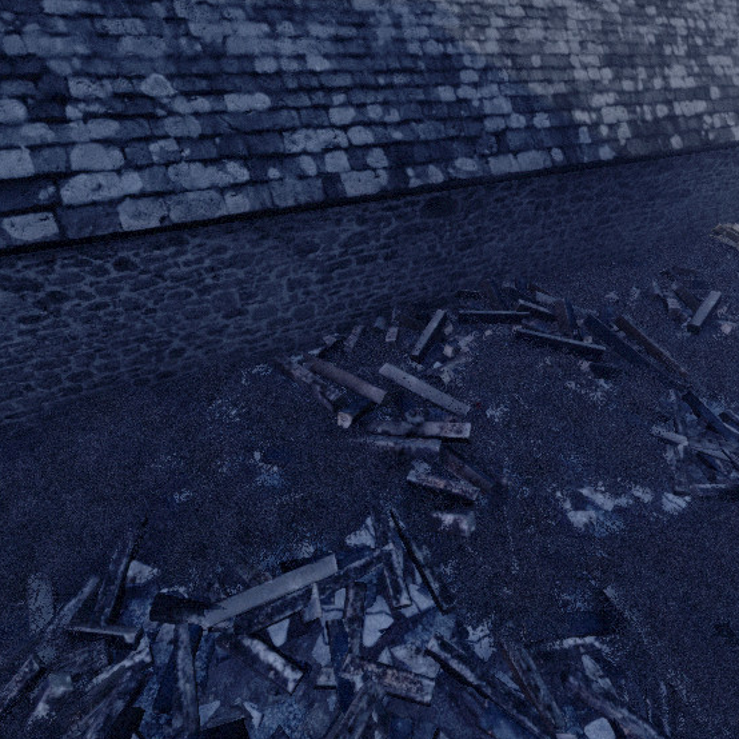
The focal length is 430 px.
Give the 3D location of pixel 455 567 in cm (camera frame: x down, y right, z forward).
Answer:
(222, 97, 478)

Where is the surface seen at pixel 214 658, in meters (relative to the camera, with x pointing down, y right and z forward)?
(2.93, -1.57, 4.49)

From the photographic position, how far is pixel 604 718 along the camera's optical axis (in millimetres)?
4151

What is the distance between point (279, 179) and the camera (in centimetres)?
536

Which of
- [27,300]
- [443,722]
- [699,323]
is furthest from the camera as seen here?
[699,323]

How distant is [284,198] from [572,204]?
19.0 feet

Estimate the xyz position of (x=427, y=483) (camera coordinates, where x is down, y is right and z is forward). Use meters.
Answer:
(1.46, 0.76, 5.46)

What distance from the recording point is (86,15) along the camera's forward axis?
15.6 ft

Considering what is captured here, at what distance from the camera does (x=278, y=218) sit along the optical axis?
567 centimetres

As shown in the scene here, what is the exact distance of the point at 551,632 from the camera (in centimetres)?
446

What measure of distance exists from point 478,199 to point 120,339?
5.74 m

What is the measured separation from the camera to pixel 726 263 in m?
10.2

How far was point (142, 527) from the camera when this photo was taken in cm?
514

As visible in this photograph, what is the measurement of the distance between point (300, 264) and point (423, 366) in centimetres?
268

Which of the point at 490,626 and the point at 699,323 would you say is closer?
the point at 490,626

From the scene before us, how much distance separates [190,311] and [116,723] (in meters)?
4.46

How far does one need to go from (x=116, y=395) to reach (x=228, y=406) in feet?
5.04

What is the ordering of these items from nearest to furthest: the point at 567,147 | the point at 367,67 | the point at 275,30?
the point at 275,30 → the point at 367,67 → the point at 567,147

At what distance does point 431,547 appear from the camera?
17.6ft

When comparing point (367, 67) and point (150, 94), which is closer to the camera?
point (150, 94)

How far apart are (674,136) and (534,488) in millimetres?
7667

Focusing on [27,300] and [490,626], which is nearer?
[490,626]

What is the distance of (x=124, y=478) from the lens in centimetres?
567
